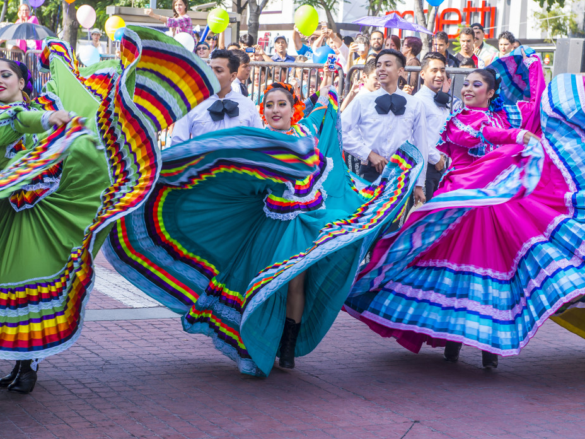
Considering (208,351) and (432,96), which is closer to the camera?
(208,351)

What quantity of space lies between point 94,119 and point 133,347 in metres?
1.48

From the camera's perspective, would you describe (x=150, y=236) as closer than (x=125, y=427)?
No

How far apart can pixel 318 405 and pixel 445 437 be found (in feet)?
2.26

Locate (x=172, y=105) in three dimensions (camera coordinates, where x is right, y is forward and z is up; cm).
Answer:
(-63, 416, 60)

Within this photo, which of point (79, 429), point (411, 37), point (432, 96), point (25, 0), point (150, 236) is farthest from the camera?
point (25, 0)

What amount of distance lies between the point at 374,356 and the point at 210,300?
1143 mm

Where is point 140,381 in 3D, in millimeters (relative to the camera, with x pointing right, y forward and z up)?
(-813, 4239, -870)

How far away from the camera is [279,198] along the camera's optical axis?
175 inches

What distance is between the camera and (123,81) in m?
3.68

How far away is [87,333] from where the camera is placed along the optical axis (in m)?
5.06

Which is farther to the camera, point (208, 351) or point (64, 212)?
point (208, 351)

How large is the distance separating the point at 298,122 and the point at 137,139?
52.3 inches

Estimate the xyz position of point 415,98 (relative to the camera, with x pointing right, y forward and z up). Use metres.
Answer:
(1.06, 6.79, 1.04)

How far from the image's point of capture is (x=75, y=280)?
3857mm

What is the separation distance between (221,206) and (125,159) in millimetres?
798

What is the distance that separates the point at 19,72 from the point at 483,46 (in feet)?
25.4

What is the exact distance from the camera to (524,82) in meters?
5.29

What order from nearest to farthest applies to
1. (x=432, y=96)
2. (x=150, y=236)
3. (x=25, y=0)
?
1. (x=150, y=236)
2. (x=432, y=96)
3. (x=25, y=0)

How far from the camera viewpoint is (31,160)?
375cm

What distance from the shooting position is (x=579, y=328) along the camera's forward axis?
16.0ft

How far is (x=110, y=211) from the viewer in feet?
12.3

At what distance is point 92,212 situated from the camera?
4011 millimetres
